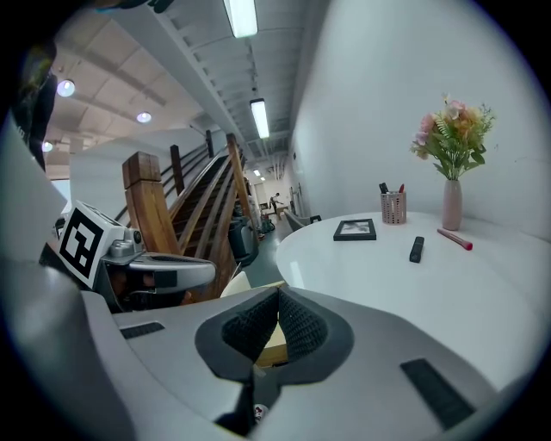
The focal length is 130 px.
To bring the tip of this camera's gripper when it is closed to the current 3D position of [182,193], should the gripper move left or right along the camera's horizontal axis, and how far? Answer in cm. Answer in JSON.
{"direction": "left", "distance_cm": 72.6}

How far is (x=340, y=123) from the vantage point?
0.88 metres

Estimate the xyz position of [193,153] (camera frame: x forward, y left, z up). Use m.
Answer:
(3.351, 2.570, 2.012)

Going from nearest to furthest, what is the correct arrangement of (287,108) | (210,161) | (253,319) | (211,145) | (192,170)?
(253,319) < (210,161) < (287,108) < (192,170) < (211,145)

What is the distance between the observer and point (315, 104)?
3.884 feet

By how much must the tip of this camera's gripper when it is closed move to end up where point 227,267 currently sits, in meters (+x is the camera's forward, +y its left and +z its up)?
(1.448, 0.626, -0.560)

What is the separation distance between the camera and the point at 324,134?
124.6cm

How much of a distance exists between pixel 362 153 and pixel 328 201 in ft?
3.01

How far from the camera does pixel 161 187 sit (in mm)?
584

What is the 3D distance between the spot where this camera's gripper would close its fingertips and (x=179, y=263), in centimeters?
11.1

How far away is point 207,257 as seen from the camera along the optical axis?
1.23 metres

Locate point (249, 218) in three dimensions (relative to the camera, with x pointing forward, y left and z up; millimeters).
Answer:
(2318, 505, 20)

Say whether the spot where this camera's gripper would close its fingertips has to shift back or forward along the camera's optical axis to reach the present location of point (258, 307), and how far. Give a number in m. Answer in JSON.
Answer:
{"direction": "back", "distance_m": 0.030}

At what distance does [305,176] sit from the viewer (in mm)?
2623

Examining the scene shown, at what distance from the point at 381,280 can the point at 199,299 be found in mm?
958

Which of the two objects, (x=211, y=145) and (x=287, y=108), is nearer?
(x=287, y=108)

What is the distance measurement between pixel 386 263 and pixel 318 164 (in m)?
1.73

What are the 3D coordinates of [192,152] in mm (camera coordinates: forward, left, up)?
(3260, 2538, 1993)

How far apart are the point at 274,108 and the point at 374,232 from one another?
2.98 m

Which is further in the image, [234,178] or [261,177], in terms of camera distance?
[261,177]

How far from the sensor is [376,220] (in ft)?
1.38

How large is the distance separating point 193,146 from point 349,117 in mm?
4515

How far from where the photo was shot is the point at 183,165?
112.15 inches

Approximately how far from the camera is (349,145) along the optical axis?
34.35 inches

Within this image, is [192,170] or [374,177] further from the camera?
[192,170]

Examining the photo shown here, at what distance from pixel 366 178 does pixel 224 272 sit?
1674mm

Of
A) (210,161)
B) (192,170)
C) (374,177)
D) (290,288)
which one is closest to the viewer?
(290,288)
